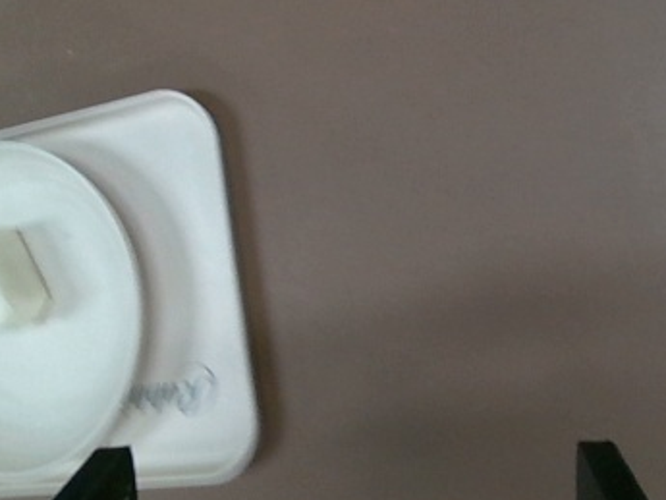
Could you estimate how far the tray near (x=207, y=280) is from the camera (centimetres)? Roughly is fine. Around 43 cm.
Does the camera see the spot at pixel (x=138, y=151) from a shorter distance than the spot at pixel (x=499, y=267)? No.
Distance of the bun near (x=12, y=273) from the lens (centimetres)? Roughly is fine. The camera is 48 cm from the bun near (x=12, y=273).
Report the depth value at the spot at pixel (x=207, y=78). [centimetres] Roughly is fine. Somewhere near 43 cm.
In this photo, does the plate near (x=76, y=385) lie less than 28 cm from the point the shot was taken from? No.
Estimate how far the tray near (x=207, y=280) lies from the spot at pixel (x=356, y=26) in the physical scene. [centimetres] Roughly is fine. ~16 cm
